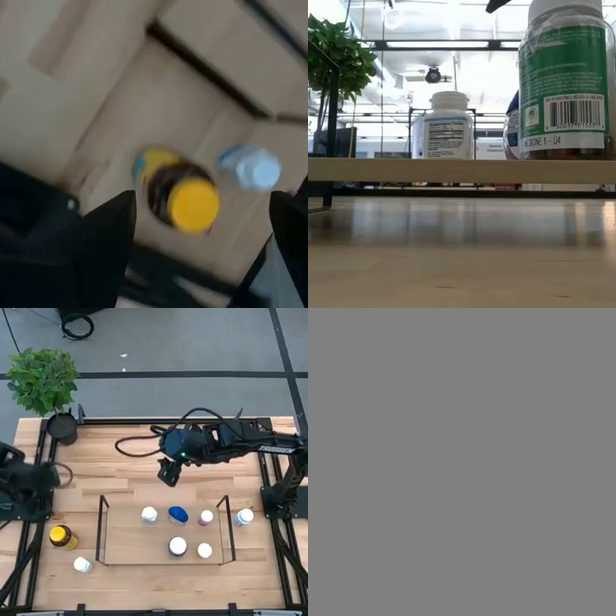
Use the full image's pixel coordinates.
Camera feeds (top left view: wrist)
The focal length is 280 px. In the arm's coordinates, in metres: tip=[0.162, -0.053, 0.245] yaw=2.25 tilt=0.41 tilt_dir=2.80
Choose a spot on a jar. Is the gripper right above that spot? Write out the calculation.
Jar: at (183, 195)
Where the gripper would land: (118, 145)
Offset right in the image ≈ 0.039 m
Offset up in the image ≈ -0.035 m
Image right, in the arm's axes = (cos(yaw), sin(yaw)) = (cos(2.25), sin(2.25)) = (-0.628, 0.778)
Image up, in the arm's axes = (-sin(yaw), cos(yaw)) = (-0.778, -0.628)
Move = offset right × image right + offset up × image up = 0.039 × (-0.628, 0.778) + (-0.035) × (-0.778, -0.628) = (0.003, 0.052) m
Target = tip + move = (0.162, -0.053) + (0.003, 0.052) = (0.165, -0.001) m
Distance to move = √(0.003² + 0.052²) = 0.052 m
Lined up (within 0.02 m)? 0.052 ≥ 0.02, so no
